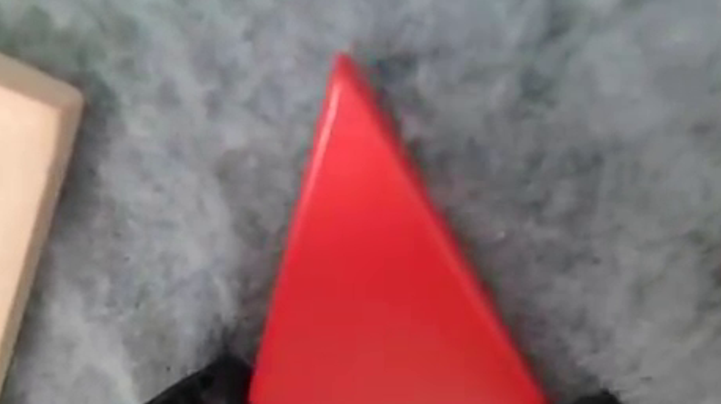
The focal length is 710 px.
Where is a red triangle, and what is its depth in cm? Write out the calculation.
Pixel: (394, 393)
Endpoints: (271, 309), (529, 375)
Size in the image = √((529 − 271)² + (375 − 309)²) = 266 px
Real size ≈ 4.0 cm
Distance from the camera = focal length × real size ÷ size in the image = 710 × 4.0 ÷ 266 = 10.7 cm
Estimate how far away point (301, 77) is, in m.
0.089
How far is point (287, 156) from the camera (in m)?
0.095
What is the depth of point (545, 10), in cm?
8.3
